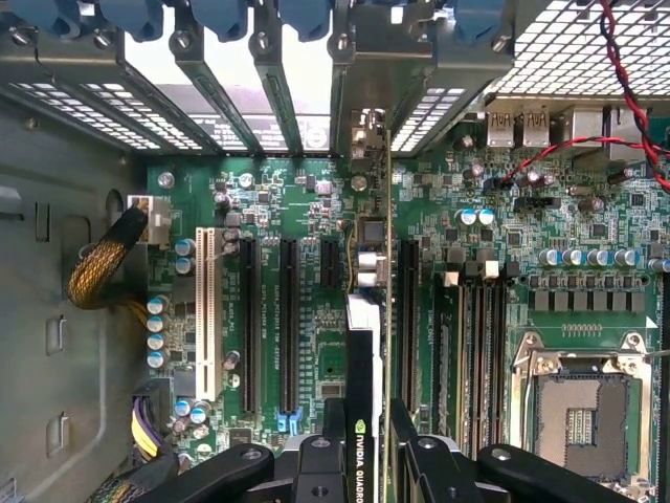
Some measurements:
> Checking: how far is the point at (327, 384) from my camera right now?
21.8 cm.
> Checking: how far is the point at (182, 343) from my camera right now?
21.4 cm.
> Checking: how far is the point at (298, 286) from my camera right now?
21.6 cm.
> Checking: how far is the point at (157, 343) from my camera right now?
20.8 cm.
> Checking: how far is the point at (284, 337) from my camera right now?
21.7 cm.
